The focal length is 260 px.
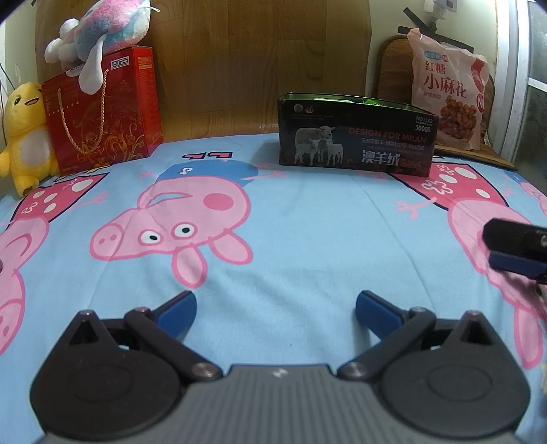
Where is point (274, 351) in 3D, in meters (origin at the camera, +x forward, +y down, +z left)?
(0.124, 0.061, 0.003)

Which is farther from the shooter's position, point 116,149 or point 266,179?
point 116,149

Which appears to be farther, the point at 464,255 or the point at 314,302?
the point at 464,255

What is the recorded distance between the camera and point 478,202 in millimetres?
242

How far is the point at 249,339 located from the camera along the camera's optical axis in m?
0.129

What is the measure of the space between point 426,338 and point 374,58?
0.520 metres

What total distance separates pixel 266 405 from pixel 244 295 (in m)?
0.111

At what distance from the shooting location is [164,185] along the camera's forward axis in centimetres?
27.1

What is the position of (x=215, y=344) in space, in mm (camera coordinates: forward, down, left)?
(126, 60, 35)

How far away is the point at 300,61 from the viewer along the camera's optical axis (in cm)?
39.5

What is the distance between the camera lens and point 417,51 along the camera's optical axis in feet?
1.064

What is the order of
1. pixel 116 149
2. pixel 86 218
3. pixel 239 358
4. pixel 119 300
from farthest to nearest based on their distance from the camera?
pixel 116 149 > pixel 86 218 > pixel 119 300 > pixel 239 358

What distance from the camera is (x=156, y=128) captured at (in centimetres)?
40.4

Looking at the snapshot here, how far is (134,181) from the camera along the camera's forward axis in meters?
0.287

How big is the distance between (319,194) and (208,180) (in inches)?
4.90

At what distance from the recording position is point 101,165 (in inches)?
14.23

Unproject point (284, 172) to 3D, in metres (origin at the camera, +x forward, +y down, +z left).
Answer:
(0.287, -0.071, -0.006)

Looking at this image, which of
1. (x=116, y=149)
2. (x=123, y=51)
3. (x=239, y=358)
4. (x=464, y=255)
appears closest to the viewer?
(x=239, y=358)

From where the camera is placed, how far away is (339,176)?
28.1cm

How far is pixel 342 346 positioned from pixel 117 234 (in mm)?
206

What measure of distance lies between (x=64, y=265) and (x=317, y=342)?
0.217m

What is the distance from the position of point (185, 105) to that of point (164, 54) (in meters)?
0.119

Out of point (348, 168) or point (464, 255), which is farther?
point (348, 168)
